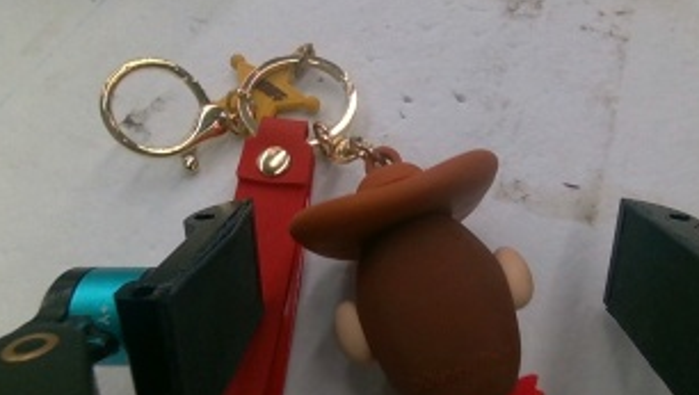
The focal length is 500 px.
How much distance separates the camera from the cowboy figure keychain seen at (437, 302)? Report lengths in m.
=> 0.077 m.
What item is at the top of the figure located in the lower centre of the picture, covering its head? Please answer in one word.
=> Hat
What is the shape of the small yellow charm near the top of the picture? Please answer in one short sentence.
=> The yellow charm is shaped like a star.
camera to point (78, 67) longer than camera to point (362, 202)? Reply YES or NO.
=> YES.
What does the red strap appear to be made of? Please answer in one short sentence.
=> The red strap appears to be made of leather or a leather-like material.
Which would the camera see as farther away: point (35, 69) or point (636, 99)?
=> Point (35, 69).
Find the depth of the small gold star charm seen at (261, 81). Report lengths in m.
=> 0.136 m.
